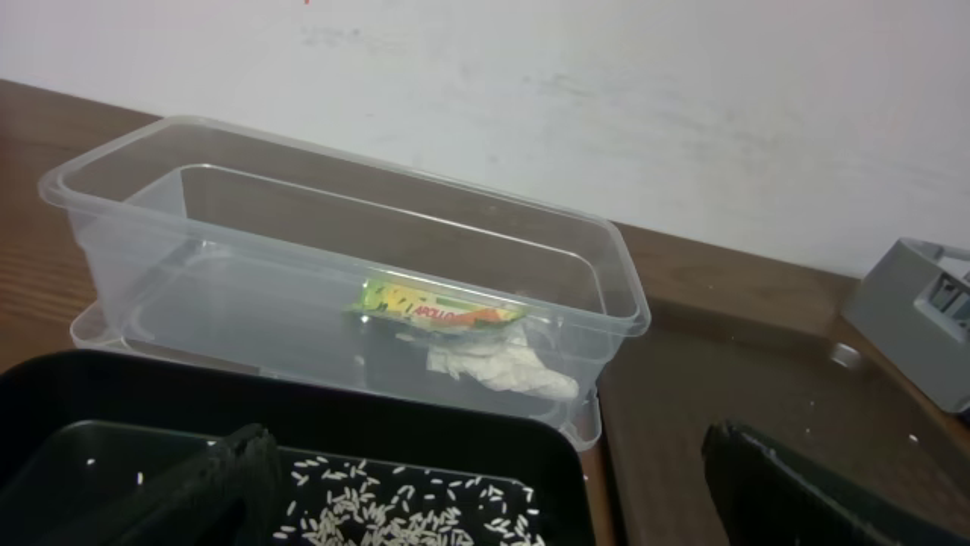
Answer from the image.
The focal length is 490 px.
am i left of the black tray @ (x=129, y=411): No
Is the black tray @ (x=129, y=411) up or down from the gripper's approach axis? Down
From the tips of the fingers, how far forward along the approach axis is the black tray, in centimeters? Around 11.8 cm
